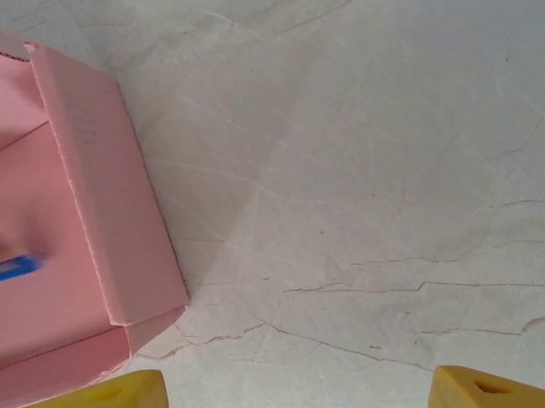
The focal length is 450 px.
- viewer distance to the spot at (197,322): 18 cm
- the spot at (39,180) vs the spot at (522,88) nearer: the spot at (522,88)
- the spot at (270,122) observed depth: 17 cm
- the spot at (72,379) range from camera: 16 cm
